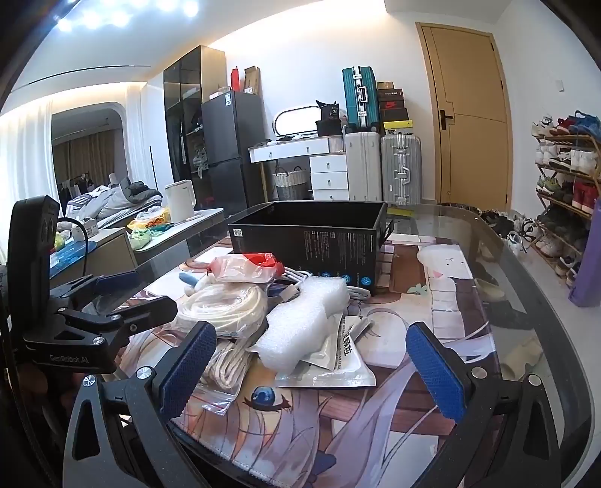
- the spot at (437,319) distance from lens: 7.4 inches
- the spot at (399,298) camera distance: 8.9 inches
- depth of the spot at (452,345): 6.2 inches
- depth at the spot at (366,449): 3.8 inches
